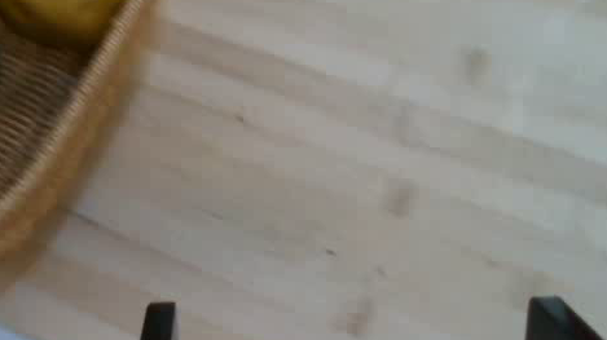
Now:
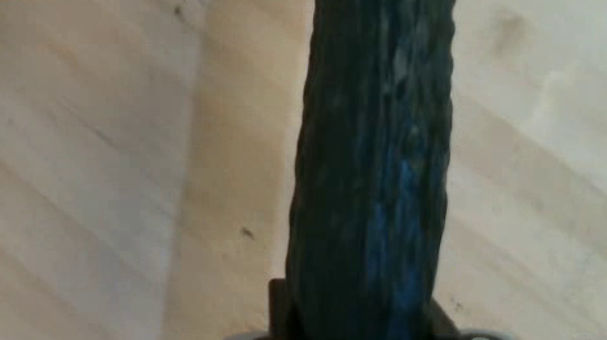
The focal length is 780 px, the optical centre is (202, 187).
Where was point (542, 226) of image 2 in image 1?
[536, 192]
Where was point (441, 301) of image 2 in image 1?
[477, 262]
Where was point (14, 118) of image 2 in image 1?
[155, 219]
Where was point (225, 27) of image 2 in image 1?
[276, 120]
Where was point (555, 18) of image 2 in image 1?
[506, 45]
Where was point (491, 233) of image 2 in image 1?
[499, 206]
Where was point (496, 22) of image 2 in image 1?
[463, 61]
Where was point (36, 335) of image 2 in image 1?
out of view
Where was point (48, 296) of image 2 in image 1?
[208, 327]
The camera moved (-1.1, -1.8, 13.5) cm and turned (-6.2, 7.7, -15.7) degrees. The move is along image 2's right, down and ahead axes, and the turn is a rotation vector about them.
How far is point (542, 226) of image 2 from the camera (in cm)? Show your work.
Match in image 1: (536, 192)
Lens distortion: small
Corrected for the turn = (536, 192) rotated by (6.2, -7.7, 15.7) degrees = (417, 182)
Shift in x = 417 − 542 = -125 px
Pixels from centre = 417 − 202 = 215 px
Depth = (focal length × move right − pixels from centre × move ahead) / shift = (780 × (-1.1) − 215 × 13.5) / (-125) = (-858 − 2902.5) / (-125) = -3760.5 / (-125) = 30.1 cm
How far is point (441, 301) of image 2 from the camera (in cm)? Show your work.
Match in image 1: (477, 262)
Lens distortion: small
Corrected for the turn = (477, 262) rotated by (6.2, -7.7, 15.7) degrees = (346, 232)
Shift in x = 346 − 441 = -95 px
Pixels from centre = 346 − 202 = 144 px
Depth = (focal length × move right − pixels from centre × move ahead) / shift = (780 × (-1.1) − 144 × 13.5) / (-95) = (-858 − 1944) / (-95) = -2802 / (-95) = 29.5 cm
